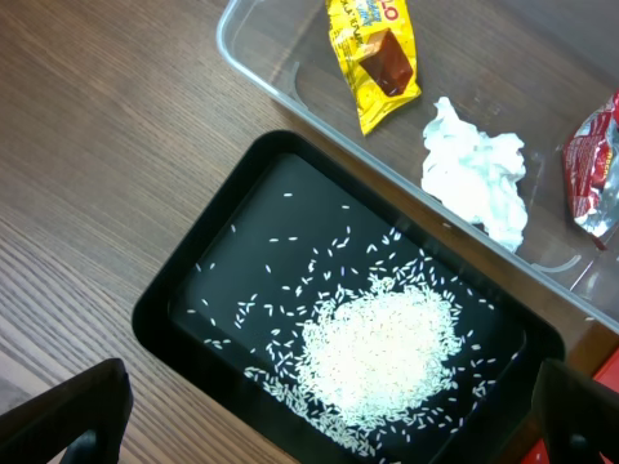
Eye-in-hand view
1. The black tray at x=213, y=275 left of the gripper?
Yes
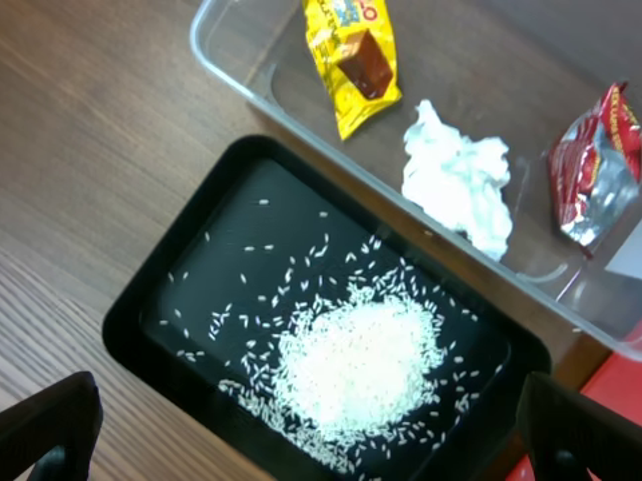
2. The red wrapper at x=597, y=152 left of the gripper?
No
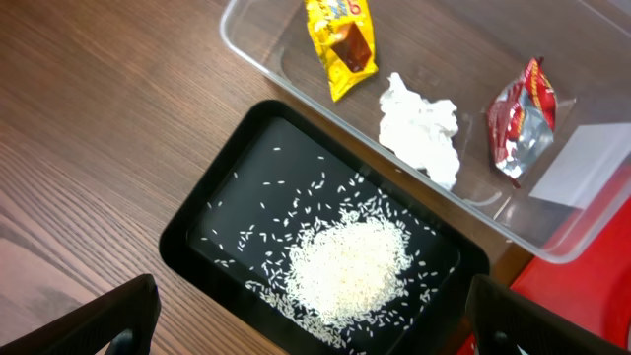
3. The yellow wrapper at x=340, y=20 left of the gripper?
No
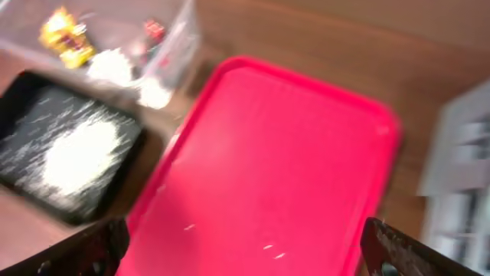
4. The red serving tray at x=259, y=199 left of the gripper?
No
